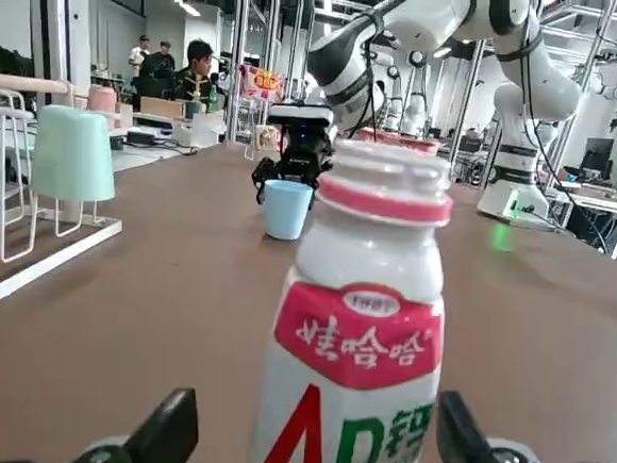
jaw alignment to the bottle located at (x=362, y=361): right: 14 mm; up: 28 mm
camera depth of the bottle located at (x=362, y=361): 116 mm
